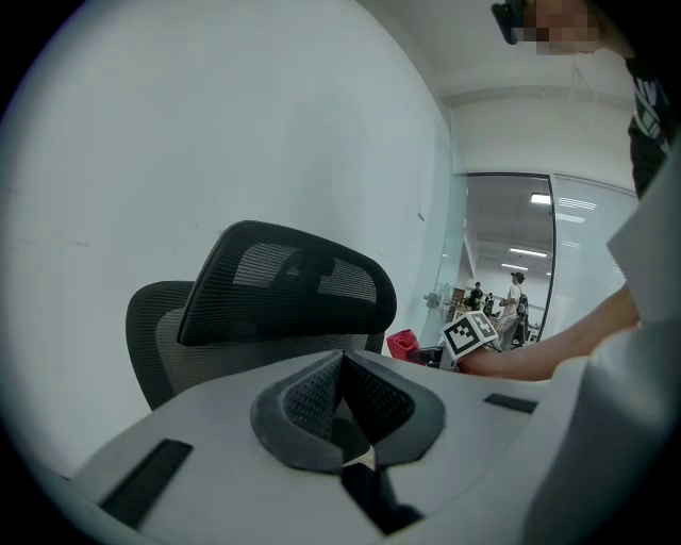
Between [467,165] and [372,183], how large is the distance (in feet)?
5.643

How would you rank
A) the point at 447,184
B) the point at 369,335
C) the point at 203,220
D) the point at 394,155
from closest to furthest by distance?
the point at 203,220 → the point at 369,335 → the point at 394,155 → the point at 447,184

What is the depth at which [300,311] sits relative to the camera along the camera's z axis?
0.240m

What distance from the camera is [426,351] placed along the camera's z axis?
306 mm

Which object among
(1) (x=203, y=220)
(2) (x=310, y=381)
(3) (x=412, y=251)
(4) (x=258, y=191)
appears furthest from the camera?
(3) (x=412, y=251)

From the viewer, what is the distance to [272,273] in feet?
0.649

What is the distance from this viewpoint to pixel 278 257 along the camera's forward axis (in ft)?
0.673

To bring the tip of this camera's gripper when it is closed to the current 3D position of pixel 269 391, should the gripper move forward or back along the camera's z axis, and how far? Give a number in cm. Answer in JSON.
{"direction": "back", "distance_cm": 5.3}

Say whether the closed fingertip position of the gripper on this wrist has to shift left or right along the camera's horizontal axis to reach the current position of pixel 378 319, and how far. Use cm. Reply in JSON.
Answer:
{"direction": "right", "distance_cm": 6.8}

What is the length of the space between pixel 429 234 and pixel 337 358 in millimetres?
961

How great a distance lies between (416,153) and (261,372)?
0.985 metres

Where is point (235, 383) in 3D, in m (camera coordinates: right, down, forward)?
(-0.051, 0.054, 0.060)

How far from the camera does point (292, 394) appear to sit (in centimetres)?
6.0

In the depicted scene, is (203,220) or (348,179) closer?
(203,220)

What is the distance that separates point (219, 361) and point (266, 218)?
26.5 centimetres

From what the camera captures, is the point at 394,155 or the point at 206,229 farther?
the point at 394,155

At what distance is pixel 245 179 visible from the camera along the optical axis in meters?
0.252

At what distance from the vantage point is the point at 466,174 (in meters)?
1.337

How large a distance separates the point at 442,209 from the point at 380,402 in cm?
119.5

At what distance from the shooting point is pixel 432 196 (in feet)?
2.771

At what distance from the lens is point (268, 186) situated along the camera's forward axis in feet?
0.933

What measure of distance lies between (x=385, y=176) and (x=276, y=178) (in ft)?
1.344

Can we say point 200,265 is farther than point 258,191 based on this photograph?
No

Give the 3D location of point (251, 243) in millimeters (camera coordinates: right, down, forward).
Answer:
(-105, -34, 172)

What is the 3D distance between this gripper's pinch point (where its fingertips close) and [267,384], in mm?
64

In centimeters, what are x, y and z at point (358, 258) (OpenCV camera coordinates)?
(3.2, -2.7, 30.5)

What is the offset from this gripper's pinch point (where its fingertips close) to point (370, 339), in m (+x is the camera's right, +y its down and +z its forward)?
(0.071, 0.128, 0.302)
